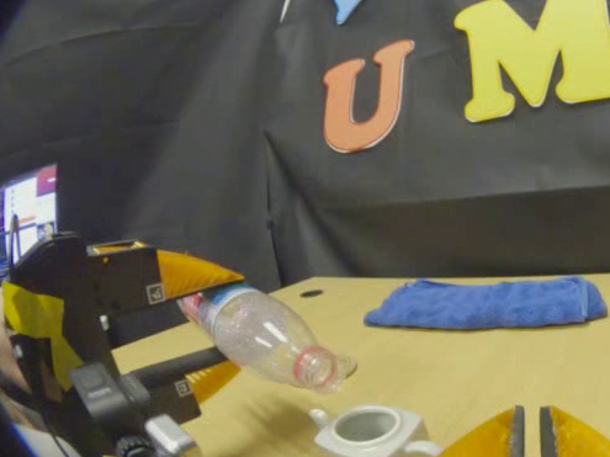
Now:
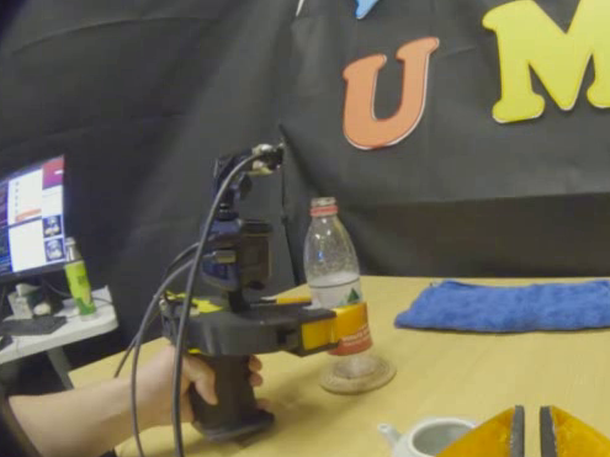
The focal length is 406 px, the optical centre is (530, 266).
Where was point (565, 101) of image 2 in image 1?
[534, 98]
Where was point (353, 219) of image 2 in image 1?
[334, 222]
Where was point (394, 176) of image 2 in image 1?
[373, 178]
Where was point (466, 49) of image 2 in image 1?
[440, 50]
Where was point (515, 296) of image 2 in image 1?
[483, 294]
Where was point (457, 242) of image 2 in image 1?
[434, 242]
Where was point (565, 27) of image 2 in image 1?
[533, 24]
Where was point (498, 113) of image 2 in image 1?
[470, 113]
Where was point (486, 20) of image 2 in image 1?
[457, 20]
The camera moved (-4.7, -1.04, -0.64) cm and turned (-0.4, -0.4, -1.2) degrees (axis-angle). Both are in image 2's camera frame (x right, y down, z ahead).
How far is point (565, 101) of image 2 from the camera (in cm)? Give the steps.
Match in image 1: (534, 98)
Lens distortion: too large to triangulate
Estimated depth ≈ 76.6 cm
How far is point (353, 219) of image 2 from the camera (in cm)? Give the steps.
Match in image 1: (334, 222)
Lens distortion: too large to triangulate
Estimated depth ≈ 109.5 cm
